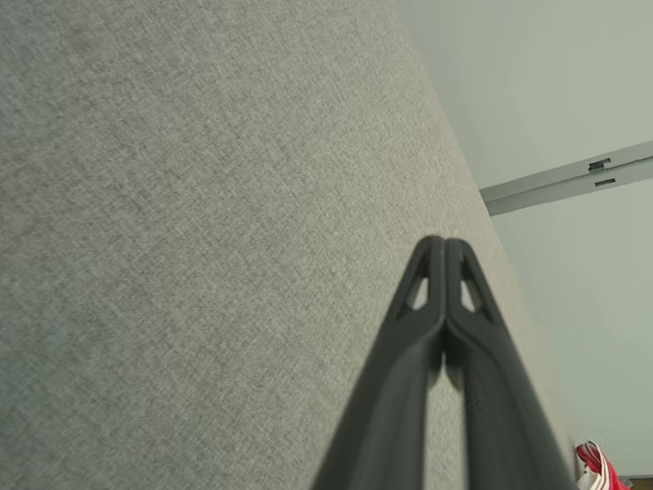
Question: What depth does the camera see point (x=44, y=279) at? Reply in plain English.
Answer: Close to 141 mm.

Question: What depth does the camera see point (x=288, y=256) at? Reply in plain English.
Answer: Close to 207 mm.

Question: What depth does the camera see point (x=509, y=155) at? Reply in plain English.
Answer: Close to 729 mm.

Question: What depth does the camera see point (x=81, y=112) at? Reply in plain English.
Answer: Close to 154 mm.

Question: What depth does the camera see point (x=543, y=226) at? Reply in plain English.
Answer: Close to 789 mm.

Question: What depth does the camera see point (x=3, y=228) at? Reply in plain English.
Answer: Close to 136 mm.

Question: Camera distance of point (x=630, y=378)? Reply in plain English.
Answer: 949 mm.

